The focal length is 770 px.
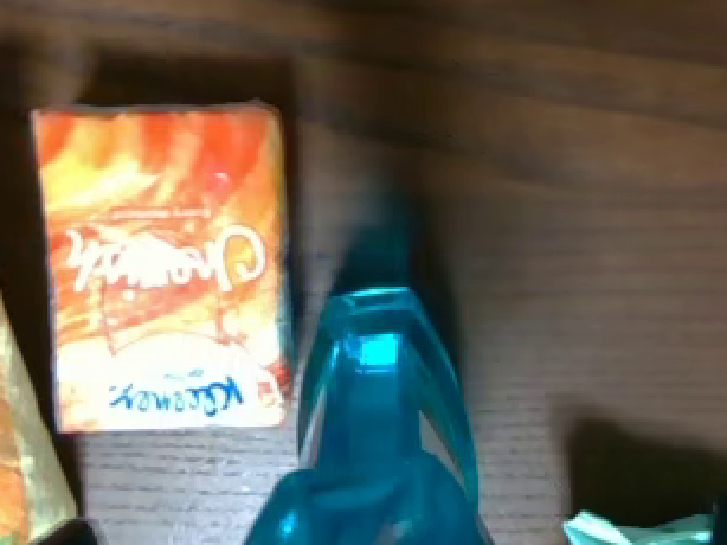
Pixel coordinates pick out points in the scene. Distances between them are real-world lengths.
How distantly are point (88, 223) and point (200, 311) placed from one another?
29 mm

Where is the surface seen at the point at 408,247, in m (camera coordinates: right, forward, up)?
(0.012, 0.195, 0.006)

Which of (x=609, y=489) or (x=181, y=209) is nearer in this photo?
(x=181, y=209)

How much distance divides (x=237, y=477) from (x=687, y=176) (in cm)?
14.1

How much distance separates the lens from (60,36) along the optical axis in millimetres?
187

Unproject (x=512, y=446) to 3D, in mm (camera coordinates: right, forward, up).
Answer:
(40, 204, -47)

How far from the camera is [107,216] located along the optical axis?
6.44 inches

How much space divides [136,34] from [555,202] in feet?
0.361

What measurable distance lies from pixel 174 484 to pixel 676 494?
0.137 m

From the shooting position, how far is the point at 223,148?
6.45 inches

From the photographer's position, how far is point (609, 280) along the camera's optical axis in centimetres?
19.6

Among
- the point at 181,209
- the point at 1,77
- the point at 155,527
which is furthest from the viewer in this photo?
the point at 155,527

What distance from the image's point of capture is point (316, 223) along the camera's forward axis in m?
0.194

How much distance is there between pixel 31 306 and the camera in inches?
7.79

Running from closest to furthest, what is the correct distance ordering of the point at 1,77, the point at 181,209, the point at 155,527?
the point at 181,209 → the point at 1,77 → the point at 155,527

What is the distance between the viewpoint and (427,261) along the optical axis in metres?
0.195

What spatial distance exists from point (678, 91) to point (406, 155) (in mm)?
69

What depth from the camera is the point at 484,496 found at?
0.206m

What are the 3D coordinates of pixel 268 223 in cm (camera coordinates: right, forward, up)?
(-2.0, 16.8, 1.0)

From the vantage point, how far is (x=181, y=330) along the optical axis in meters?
0.169

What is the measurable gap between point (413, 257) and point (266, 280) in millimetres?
43

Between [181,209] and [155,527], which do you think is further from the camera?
[155,527]

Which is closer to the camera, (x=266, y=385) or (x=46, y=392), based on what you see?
(x=266, y=385)
